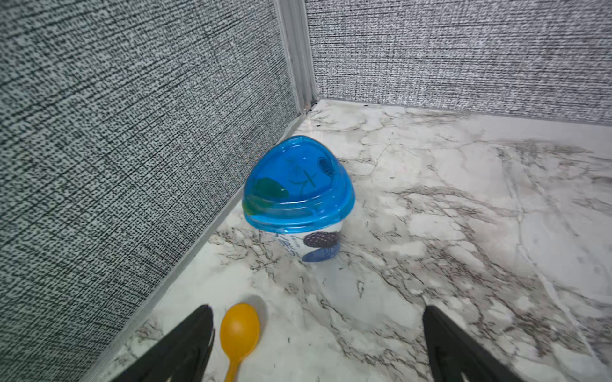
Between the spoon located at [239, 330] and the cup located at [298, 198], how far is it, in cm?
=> around 13.3 centimetres
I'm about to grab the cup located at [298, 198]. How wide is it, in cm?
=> around 8.5 centimetres
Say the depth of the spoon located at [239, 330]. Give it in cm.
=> around 19.7 centimetres
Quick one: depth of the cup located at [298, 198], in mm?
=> around 161 millimetres
